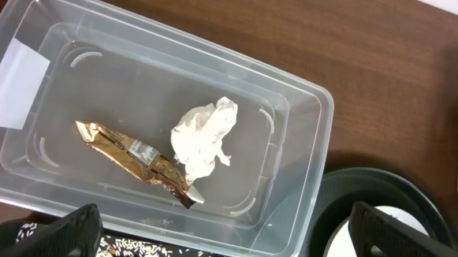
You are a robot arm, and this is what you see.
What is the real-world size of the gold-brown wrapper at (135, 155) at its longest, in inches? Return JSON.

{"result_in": 5.7}

